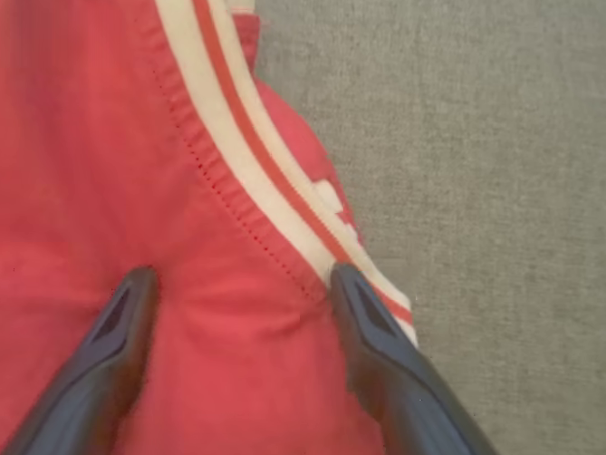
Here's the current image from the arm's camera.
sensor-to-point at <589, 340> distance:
127 millimeters
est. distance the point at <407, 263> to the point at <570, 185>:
56 millimeters
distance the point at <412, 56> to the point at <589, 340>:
95 millimeters
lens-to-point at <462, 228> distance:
129 millimeters
